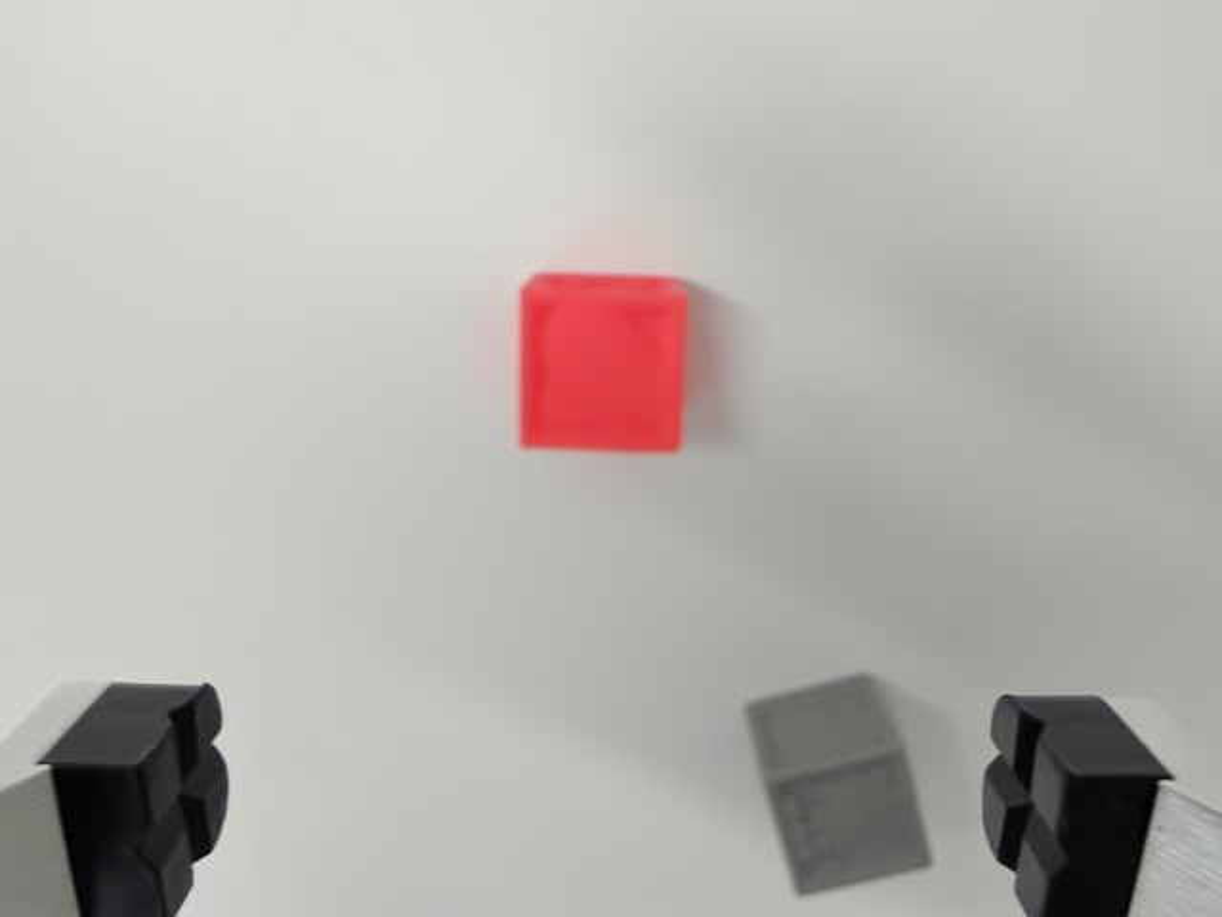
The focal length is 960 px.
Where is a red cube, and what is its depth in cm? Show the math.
Position in the image: (600, 335)
Edge pixels: (522, 362), (682, 362)
Span in pixels = 682 - 522 = 160 px
True span: about 5.2 cm
Distance from the camera = focal length * true span / span in pixels = 960 * 5.2 / 160 = 31.2 cm
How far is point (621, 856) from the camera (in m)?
0.43
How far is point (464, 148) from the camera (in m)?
0.34
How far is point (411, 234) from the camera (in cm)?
35.3
